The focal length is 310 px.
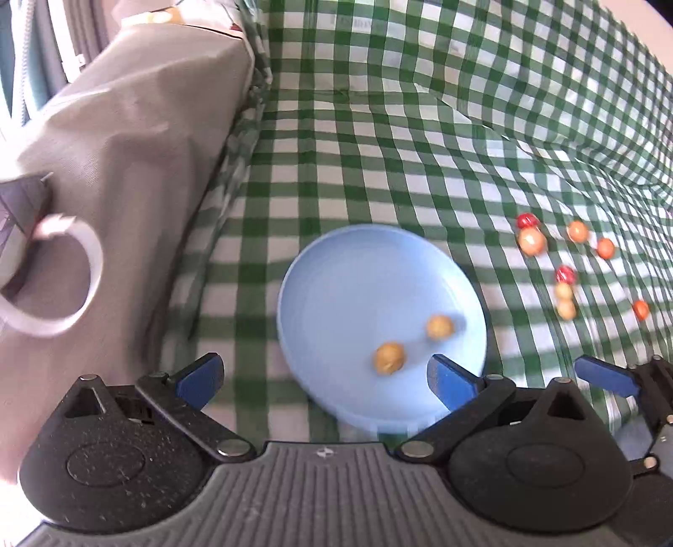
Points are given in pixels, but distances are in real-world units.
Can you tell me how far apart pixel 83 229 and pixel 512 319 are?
389mm

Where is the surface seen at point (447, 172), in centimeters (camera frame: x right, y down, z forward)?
(17.4, -15.8, 41.6)

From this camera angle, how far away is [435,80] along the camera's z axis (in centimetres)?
45.9

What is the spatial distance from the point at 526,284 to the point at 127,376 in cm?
41.7

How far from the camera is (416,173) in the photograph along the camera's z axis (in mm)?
406

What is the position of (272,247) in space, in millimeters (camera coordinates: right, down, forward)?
(-57, -34, 315)

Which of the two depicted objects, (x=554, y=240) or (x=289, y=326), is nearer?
(x=289, y=326)

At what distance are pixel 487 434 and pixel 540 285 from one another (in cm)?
37.5

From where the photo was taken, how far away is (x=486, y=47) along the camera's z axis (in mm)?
397

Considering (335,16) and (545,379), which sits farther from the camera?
(335,16)

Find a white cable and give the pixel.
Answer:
(96,260)

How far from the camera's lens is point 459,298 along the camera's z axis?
0.30 meters

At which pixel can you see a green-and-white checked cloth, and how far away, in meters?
[379, 159], 0.408 meters

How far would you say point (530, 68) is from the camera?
0.41m

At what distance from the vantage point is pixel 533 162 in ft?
1.48

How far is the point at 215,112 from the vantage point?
0.944ft

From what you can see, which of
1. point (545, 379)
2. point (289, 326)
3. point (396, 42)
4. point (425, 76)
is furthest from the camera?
point (425, 76)

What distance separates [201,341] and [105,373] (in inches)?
4.70

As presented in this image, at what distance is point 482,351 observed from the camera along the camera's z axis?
0.26 metres
